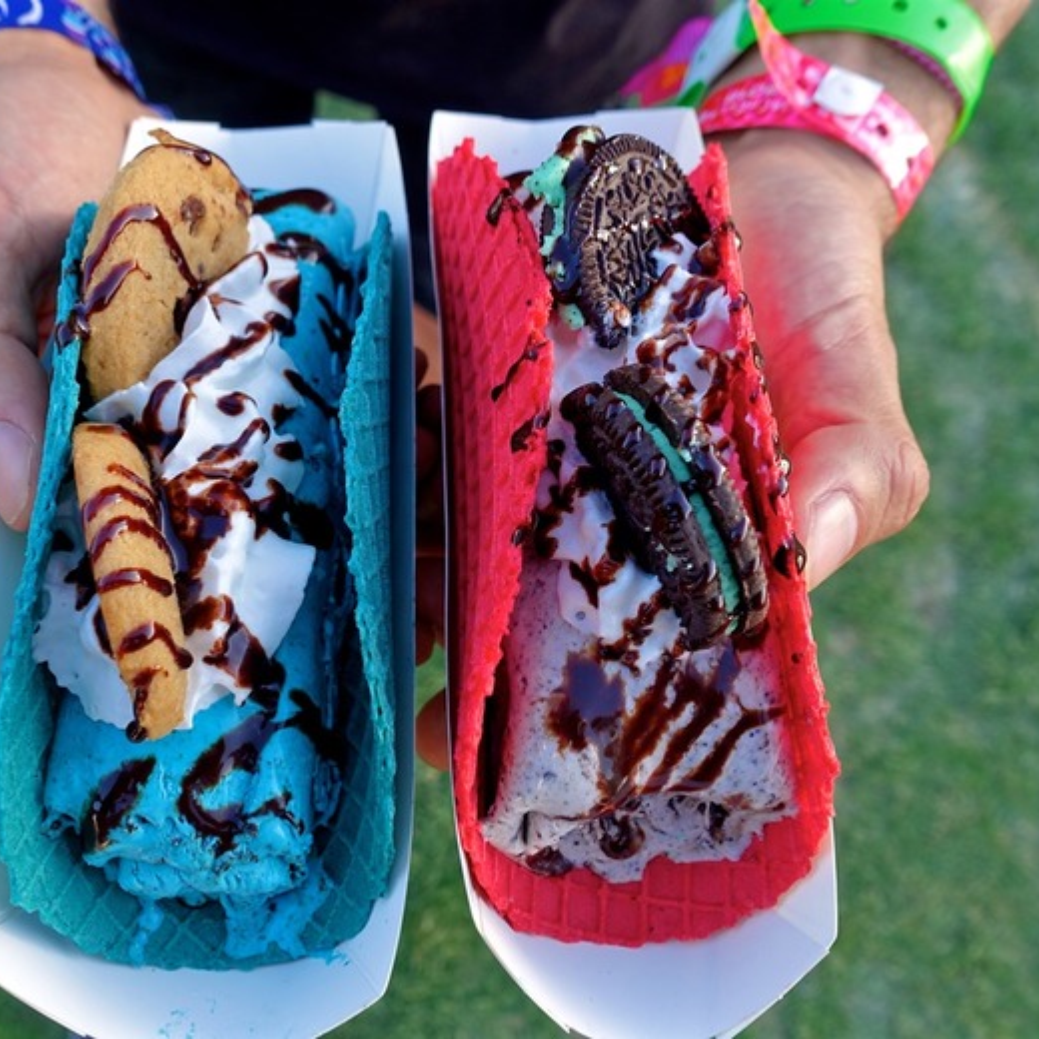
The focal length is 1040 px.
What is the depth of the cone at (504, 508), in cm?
19.6
